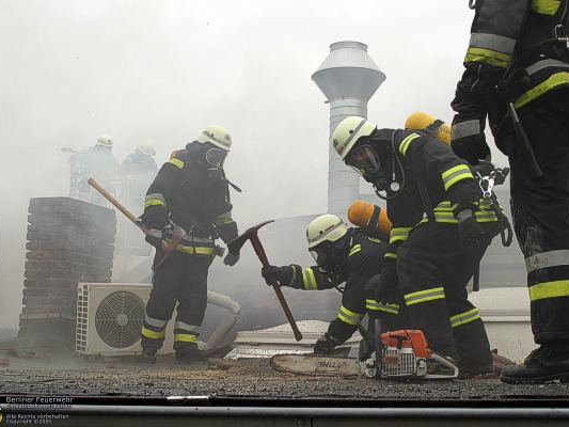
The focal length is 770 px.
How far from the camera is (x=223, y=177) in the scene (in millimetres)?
6440

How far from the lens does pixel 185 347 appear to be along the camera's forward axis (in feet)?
19.4

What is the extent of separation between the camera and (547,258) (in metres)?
2.38

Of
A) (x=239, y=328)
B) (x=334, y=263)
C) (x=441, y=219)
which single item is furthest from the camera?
(x=239, y=328)

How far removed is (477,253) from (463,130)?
1780 millimetres

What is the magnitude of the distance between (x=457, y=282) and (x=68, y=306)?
4461mm

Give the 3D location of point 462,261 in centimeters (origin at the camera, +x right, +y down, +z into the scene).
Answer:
(94, 25, 406)

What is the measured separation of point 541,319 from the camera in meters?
2.33

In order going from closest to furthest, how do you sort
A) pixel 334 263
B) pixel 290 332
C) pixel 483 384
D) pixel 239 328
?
pixel 483 384
pixel 334 263
pixel 290 332
pixel 239 328

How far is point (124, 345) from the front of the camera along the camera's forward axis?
6.07 meters

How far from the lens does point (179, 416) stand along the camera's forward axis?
1.61 meters

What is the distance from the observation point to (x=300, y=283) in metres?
5.50

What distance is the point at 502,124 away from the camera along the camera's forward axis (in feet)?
8.66

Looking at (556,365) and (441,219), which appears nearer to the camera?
(556,365)

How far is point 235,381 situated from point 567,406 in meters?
1.52

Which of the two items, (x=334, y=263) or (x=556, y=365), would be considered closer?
(x=556, y=365)

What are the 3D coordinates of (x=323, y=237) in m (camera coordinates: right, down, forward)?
(0.27, 0.17, 5.34)

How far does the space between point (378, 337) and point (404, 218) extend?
1256 mm

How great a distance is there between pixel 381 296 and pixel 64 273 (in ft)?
13.7

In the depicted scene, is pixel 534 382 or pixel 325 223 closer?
pixel 534 382

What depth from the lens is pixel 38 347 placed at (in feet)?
23.2

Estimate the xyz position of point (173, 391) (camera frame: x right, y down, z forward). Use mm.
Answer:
(-303, 485, 2099)

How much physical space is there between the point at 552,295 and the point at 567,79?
27.7 inches
